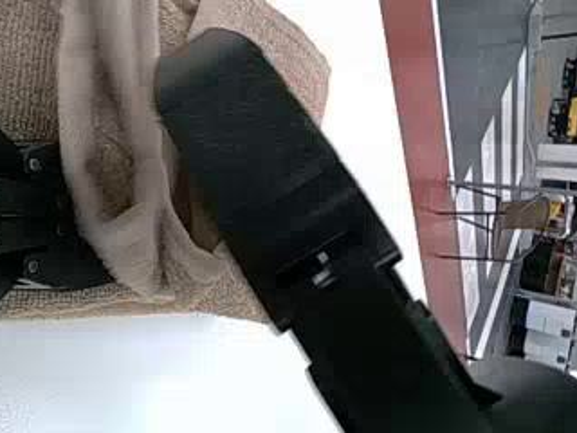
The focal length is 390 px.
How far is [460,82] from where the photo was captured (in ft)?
11.202

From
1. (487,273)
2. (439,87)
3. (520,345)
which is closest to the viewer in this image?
(439,87)

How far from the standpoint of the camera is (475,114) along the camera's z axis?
3.958 m

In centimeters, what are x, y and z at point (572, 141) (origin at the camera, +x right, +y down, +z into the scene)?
(578.3, -152.5, 794.7)

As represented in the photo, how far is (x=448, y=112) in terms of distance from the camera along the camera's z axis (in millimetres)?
3263

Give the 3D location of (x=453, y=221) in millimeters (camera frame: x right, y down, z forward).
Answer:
(1616, 44, 3841)

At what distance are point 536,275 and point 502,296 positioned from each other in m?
2.270

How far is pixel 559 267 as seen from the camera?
8.411 metres

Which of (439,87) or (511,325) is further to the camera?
(511,325)

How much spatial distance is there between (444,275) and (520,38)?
3.754 metres

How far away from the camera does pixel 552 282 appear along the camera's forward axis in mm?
8363

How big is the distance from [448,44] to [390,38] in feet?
3.525

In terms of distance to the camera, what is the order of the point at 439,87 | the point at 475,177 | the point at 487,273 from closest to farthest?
1. the point at 439,87
2. the point at 475,177
3. the point at 487,273

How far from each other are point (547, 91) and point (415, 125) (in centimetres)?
668.4

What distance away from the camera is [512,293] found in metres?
7.890

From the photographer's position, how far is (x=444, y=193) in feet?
11.388

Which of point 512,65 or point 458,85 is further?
point 512,65

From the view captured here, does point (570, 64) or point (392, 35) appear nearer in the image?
point (392, 35)

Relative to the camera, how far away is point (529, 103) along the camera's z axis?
20.778 feet

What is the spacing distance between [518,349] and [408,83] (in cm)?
727.6

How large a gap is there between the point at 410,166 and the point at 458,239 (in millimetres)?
1758

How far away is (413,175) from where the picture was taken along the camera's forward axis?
2827mm

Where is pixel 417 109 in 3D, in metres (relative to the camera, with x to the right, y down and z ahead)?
(0.889, -0.741, 2.698)
